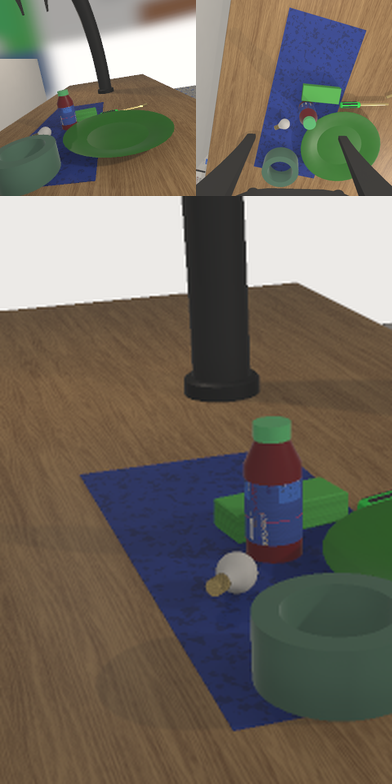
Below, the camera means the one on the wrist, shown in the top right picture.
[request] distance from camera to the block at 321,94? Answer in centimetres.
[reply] 46.6
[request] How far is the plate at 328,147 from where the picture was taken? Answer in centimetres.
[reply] 54.2
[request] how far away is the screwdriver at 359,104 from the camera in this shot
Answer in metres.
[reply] 0.484
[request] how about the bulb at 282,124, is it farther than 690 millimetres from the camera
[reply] No
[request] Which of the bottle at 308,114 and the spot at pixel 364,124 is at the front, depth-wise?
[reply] bottle at 308,114
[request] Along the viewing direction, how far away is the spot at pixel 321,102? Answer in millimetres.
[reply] 473
